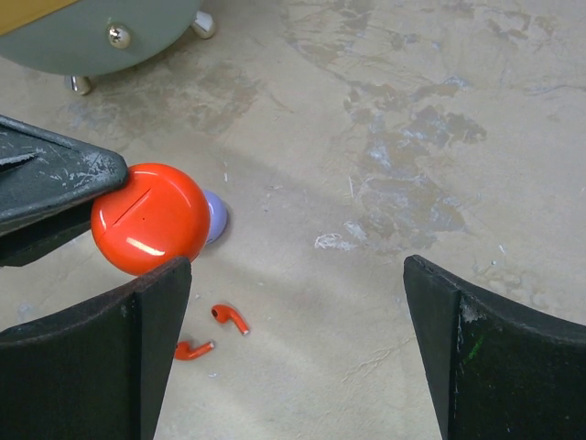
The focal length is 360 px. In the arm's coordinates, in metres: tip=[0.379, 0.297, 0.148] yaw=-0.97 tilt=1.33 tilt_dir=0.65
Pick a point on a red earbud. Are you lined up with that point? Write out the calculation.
Red earbud: pixel (222, 312)
Going straight down, the gripper lands at: (329, 319)
Error right in the picture: about -0.080 m
Error up in the picture: about 0.005 m
Picture right, in the arm's axes = (cos(yaw), sin(yaw)) = (cos(-0.97), sin(-0.97)) = (0.565, -0.825)
Picture up, in the arm's axes = (-sin(yaw), cos(yaw)) = (0.825, 0.565)
Move = error right * picture right + error up * picture up = -0.080 * (0.565, -0.825) + 0.005 * (0.825, 0.565) = (-0.041, 0.069) m
Target = tip + move = (0.379, 0.297) + (-0.041, 0.069) = (0.338, 0.366) m
Distance to move = sqrt((-0.041)^2 + 0.069^2) = 0.080 m
Lined up (within 0.02 m)? 0.080 >= 0.02, so no
